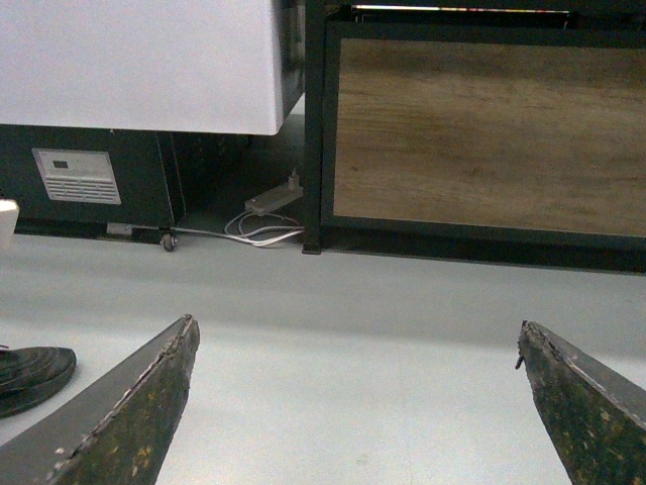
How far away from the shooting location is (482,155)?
34.58 inches

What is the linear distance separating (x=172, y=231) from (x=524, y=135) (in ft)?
2.943

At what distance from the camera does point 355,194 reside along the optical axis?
954mm

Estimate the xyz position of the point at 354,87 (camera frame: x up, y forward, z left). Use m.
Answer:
(0.331, 0.834, -0.067)

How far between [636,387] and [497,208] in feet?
3.088

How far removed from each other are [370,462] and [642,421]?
24.52 inches

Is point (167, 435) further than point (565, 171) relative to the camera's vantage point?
No

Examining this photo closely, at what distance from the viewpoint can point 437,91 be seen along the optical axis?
0.822 meters

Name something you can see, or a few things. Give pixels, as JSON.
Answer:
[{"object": "grey floor", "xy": [353, 304]}]

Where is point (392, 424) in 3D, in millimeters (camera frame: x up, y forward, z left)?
(-295, 664, -116)

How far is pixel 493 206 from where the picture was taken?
93.7 cm

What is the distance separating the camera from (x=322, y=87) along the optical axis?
83.9cm

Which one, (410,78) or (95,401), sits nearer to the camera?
(95,401)

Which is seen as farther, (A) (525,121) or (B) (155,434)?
(A) (525,121)

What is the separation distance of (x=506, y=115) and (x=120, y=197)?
36.49 inches

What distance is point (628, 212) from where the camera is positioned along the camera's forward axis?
2.996 ft

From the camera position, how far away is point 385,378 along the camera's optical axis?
29.26 inches

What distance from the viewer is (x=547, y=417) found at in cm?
8.8
